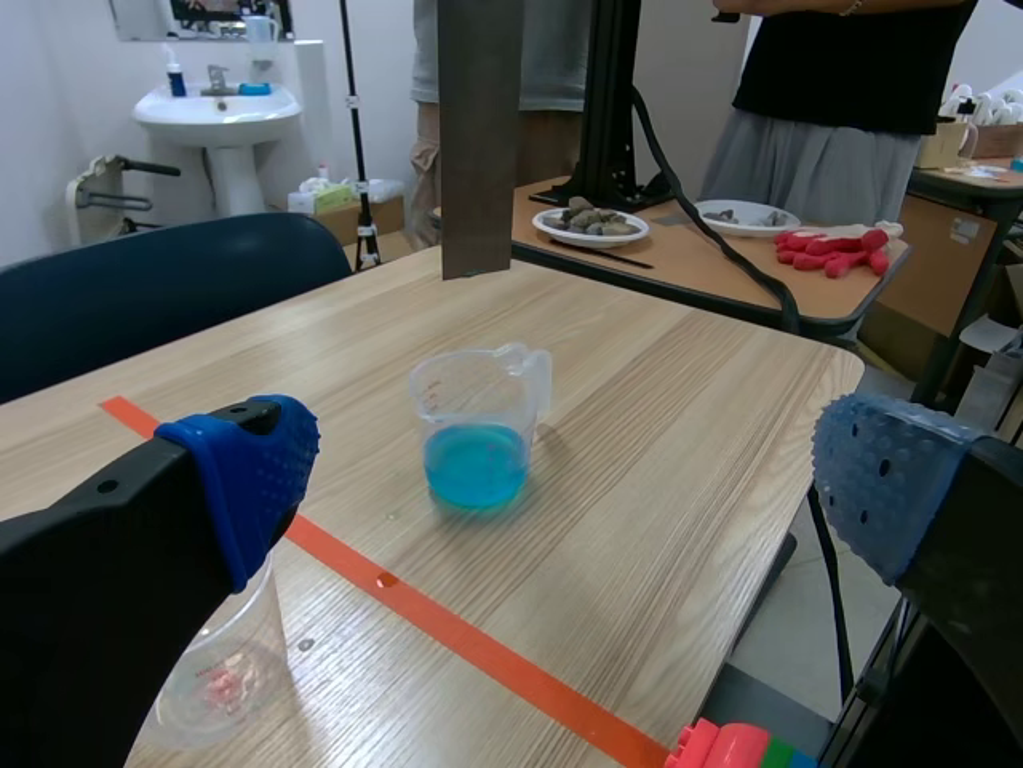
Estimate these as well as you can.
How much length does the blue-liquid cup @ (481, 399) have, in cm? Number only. 11.2
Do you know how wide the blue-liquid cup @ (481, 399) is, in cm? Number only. 7.8
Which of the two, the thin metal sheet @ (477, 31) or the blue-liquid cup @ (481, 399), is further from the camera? blue-liquid cup
